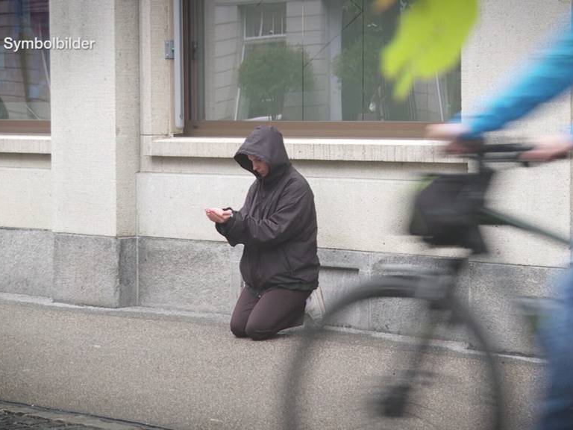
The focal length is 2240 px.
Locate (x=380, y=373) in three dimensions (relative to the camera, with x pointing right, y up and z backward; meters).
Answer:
(0.28, -0.47, -6.61)

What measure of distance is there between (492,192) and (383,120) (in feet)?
35.1

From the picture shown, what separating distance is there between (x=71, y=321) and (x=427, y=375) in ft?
36.3

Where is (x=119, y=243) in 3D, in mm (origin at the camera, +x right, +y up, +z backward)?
(-1376, -236, -18455)

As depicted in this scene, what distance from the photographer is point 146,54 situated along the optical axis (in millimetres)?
18390

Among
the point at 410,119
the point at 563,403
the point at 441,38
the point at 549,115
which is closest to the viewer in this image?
the point at 441,38

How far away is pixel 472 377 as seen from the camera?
6.42 meters

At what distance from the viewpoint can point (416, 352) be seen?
21.1 ft

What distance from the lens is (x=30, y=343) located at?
15.4 meters

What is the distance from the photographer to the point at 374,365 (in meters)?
6.89

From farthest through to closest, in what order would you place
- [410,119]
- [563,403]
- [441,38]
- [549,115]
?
[410,119] → [549,115] → [563,403] → [441,38]

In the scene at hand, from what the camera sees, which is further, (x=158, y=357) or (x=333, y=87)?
(x=333, y=87)

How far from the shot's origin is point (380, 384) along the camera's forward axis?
6544 millimetres

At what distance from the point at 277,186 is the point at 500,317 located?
26.8 feet

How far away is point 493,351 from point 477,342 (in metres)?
0.07

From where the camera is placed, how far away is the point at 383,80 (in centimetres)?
392

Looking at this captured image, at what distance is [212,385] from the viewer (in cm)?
1243

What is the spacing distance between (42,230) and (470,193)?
13.8 m

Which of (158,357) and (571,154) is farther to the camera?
(158,357)

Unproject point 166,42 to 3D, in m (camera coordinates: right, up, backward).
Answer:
(-1.00, 1.43, -18.56)

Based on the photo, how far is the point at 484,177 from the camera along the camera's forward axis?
245 inches

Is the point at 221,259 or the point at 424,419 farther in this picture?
the point at 221,259

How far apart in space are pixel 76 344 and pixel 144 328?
1.28m
